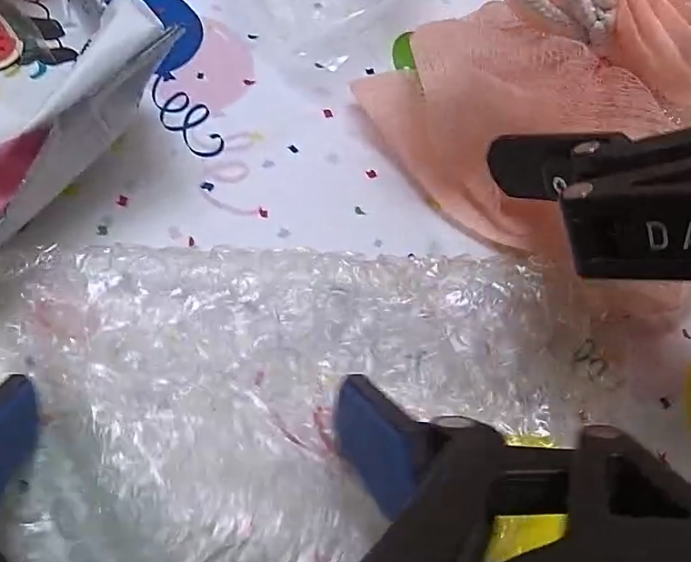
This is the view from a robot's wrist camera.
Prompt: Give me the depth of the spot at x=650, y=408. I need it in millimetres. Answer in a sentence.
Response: The distance from the camera to the spot at x=650, y=408 is 190 mm.

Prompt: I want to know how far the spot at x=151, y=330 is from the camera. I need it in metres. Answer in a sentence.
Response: The camera is separated from the spot at x=151, y=330 by 0.161 m.

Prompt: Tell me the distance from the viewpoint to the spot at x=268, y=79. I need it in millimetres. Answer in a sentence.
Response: The spot at x=268, y=79 has a depth from the camera of 221 mm.

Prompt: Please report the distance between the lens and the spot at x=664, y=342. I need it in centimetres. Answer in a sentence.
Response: Looking through the camera, the spot at x=664, y=342 is about 20.3 cm away.

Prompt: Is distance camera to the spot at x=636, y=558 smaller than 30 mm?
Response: no

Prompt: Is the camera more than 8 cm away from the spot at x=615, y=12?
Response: yes

